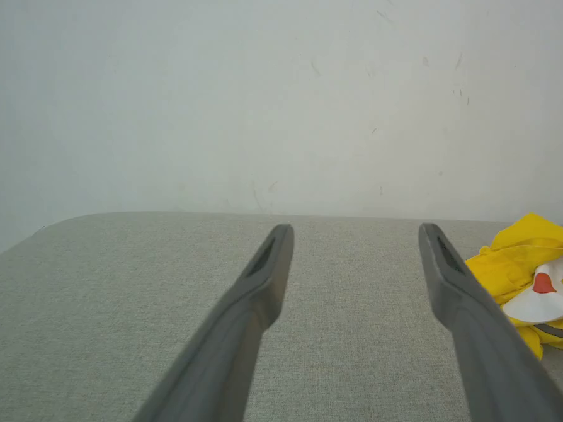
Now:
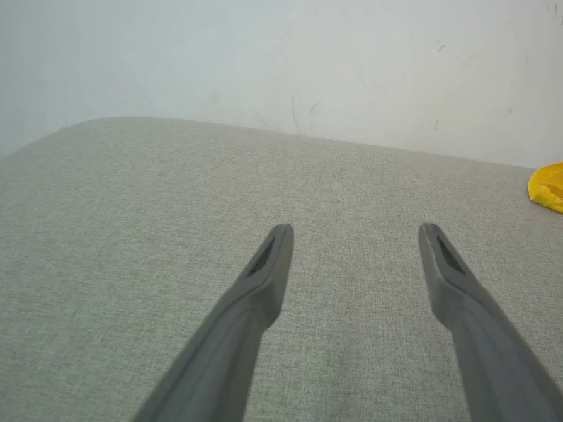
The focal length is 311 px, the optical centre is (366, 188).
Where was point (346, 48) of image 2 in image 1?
[296, 136]
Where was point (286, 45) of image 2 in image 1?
[243, 138]
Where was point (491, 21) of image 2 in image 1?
[412, 106]
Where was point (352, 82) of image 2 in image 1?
[304, 163]
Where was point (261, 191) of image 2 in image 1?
[221, 275]
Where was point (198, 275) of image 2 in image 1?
[168, 353]
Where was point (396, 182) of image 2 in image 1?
[338, 251]
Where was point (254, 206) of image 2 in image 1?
[215, 289]
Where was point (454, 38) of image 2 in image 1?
[385, 121]
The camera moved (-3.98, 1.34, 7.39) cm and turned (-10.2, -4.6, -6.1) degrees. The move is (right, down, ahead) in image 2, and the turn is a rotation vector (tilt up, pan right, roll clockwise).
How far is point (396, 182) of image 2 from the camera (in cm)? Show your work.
In image 1: (338, 251)
Lens distortion: small
With the camera's turn undone = (338, 251) rotated by (10.2, 4.6, 6.1) degrees = (360, 193)
Disparity in x = 360 − 396 = -36 px
Pixels from centre = 360 − 366 = -6 px
Depth = (focal length × move right − pixels from centre × move ahead) / disparity = (311 × (-3.98) − (-6) × 7.39) / (-36) = (-1237.78 − (-44.34)) / (-36) = -1193.44 / (-36) = 33.2 cm
